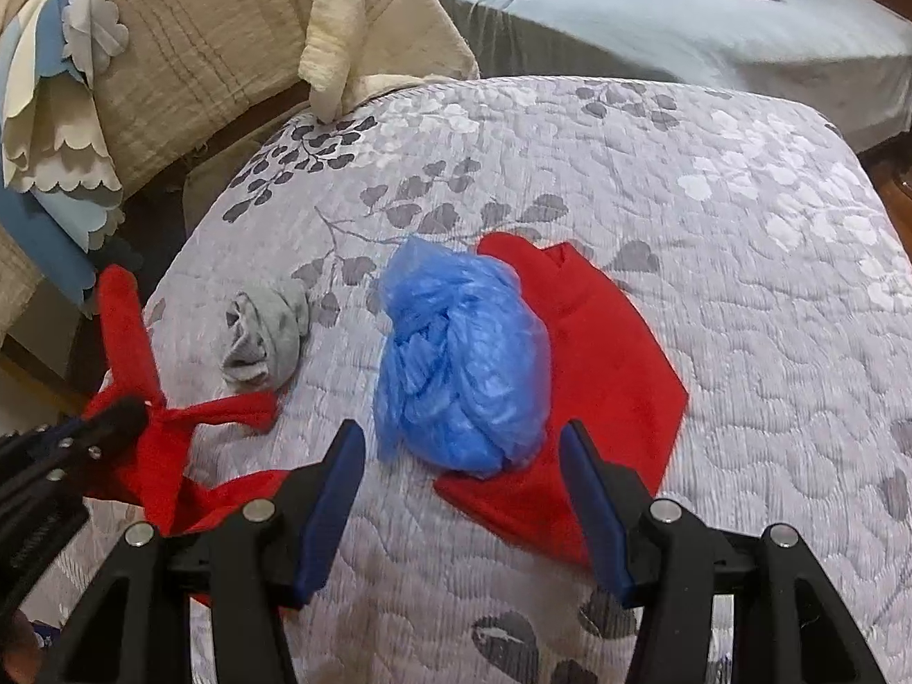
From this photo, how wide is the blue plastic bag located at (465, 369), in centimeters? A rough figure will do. 6 cm.
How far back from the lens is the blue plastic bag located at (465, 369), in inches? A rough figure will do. 5 in.
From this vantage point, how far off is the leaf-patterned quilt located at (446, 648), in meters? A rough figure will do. 0.13 m.
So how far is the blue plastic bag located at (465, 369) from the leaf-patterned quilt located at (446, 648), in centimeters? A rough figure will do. 11 cm.
